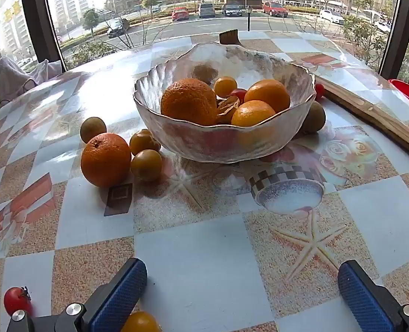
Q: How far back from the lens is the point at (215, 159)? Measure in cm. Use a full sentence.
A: The distance from the camera to the point at (215, 159) is 13.7cm.
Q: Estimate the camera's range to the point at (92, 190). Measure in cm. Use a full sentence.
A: Measured from the camera, the point at (92, 190) is 15.9cm away.
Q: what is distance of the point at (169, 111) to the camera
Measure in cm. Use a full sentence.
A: From the lens, the point at (169, 111) is about 12.4cm away.
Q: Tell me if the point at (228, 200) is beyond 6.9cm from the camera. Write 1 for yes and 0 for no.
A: 1
